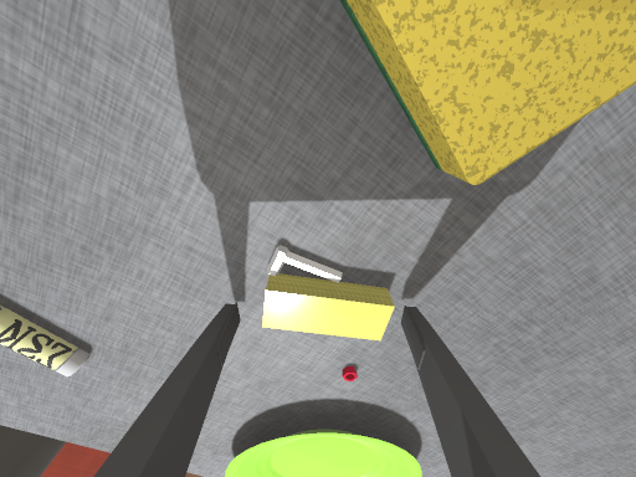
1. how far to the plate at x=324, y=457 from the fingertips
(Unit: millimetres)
It measures 193 mm.
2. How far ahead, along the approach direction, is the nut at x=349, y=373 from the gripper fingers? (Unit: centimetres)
It's 0.5 cm.
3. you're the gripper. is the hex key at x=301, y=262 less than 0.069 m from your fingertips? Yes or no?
Yes.
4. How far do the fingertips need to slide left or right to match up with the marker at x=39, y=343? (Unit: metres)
0.172 m left or so.
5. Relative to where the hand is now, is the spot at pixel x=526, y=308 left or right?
Easy: right.
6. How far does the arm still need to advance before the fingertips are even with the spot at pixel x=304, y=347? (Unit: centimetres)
About 1.0 cm.
